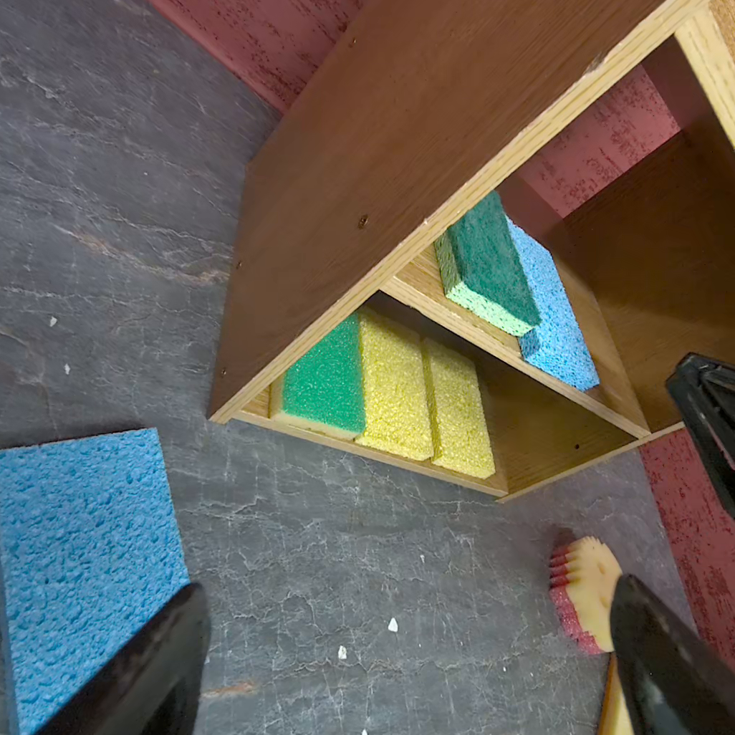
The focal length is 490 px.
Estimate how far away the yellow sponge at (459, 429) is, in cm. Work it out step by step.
True size ≈ 12.3 cm
Edges: (453, 350), (463, 473)
Size in pixels = sqrt((463 - 453)^2 + (473 - 350)^2) = 123 px
Depth = focal length * true size / size in pixels = 490 * 12.3 / 123 = 49.0 cm
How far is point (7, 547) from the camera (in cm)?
21.3
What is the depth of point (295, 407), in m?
0.328
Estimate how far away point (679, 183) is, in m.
0.471
